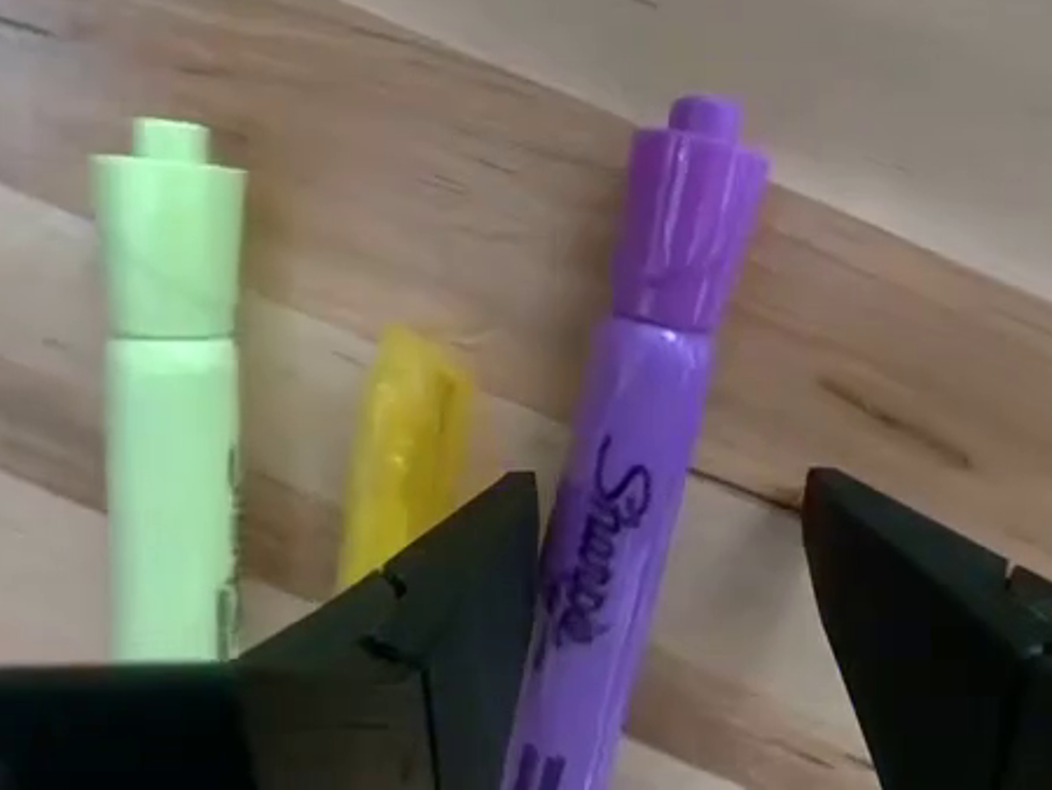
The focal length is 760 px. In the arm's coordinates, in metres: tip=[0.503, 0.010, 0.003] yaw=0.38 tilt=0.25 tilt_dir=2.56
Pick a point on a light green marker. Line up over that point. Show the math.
Light green marker: at (162, 393)
Spot straight below the gripper: (680, 502)
Error right in the picture ≈ -0.073 m
Error up in the picture ≈ 0.015 m
Picture right, in the arm's axes = (cos(yaw), sin(yaw)) = (cos(0.38), sin(0.38)) = (0.929, 0.371)
Picture up, in the arm's axes = (-sin(yaw), cos(yaw)) = (-0.371, 0.929)
Move = error right × picture right + error up × picture up = -0.073 × (0.929, 0.371) + 0.015 × (-0.371, 0.929) = (-0.073, -0.013) m
New position = tip + move = (0.503, 0.010) + (-0.073, -0.013) = (0.430, -0.003) m
Length of the move = √((-0.073)² + (-0.013)²) = 0.074 m
Lined up already (within 0.02 m)? 0.074 ≥ 0.02, so no
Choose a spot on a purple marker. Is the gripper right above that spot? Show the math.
Purple marker: at (641, 417)
Spot straight below the gripper: (680, 502)
Error right in the picture ≈ -0.005 m
Error up in the picture ≈ 0.014 m
Picture right, in the arm's axes = (cos(yaw), sin(yaw)) = (cos(0.38), sin(0.38)) = (0.929, 0.371)
Picture up, in the arm's axes = (-sin(yaw), cos(yaw)) = (-0.371, 0.929)
Move = error right × picture right + error up × picture up = -0.005 × (0.929, 0.371) + 0.014 × (-0.371, 0.929) = (-0.010, 0.011) m
New position = tip + move = (0.503, 0.010) + (-0.010, 0.011) = (0.493, 0.021) m
Length of the move = √((-0.010)² + 0.011²) = 0.015 m
Lined up (within 0.02 m)? 0.015 < 0.02, so yes
